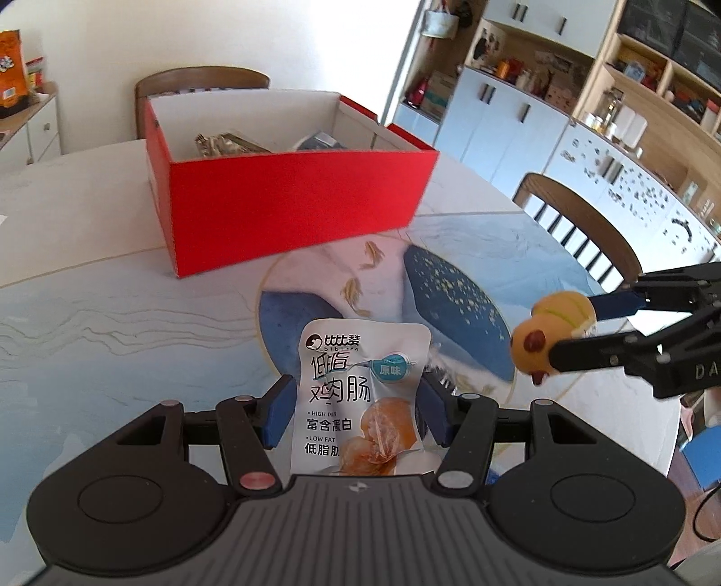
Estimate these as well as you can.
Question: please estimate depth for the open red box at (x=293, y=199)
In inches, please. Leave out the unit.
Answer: 10.8

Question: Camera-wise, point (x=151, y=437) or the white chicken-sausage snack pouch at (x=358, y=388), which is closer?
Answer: point (x=151, y=437)

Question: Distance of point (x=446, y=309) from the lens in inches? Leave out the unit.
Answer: 12.8

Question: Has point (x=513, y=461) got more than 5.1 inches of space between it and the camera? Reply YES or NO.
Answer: YES

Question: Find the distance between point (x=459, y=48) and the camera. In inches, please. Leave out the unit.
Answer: 87.4

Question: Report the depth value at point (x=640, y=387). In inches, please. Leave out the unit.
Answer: 12.8

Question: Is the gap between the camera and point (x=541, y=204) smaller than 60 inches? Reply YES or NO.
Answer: YES

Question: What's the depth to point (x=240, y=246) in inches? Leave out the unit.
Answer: 11.0

